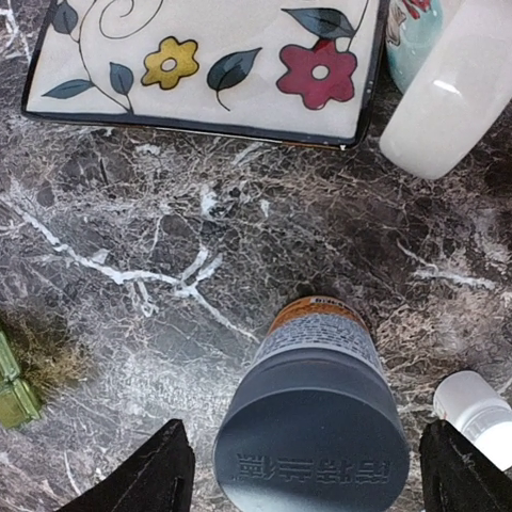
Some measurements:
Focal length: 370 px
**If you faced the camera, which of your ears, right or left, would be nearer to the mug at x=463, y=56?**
Left.

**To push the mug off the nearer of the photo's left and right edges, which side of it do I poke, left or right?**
Left.

